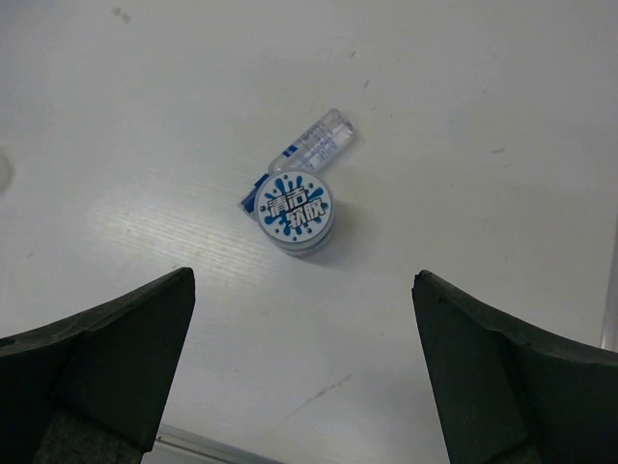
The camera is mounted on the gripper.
The range from the camera to point (91, 88) is 40.4 centimetres.
The range from the camera to point (582, 218) is 36.0 centimetres.
Seen from the camera, point (592, 276) lies at a depth of 34.9 centimetres.
Comparing point (32, 408) with point (543, 256), the nearer to the camera is point (32, 408).
